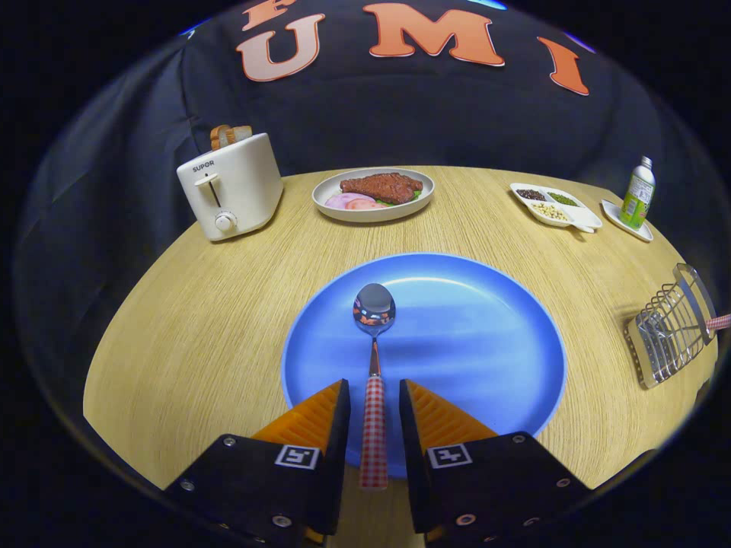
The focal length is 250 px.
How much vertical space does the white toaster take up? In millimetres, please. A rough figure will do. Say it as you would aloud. One hundred fifty-four millimetres.
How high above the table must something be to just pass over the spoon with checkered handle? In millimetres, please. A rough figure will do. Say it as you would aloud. Forty-five millimetres.
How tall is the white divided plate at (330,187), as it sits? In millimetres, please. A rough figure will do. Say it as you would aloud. Thirty millimetres.
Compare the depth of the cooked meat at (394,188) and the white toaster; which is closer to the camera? The white toaster.
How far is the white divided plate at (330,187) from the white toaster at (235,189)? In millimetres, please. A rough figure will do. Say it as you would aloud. One hundred eighty-one millimetres.
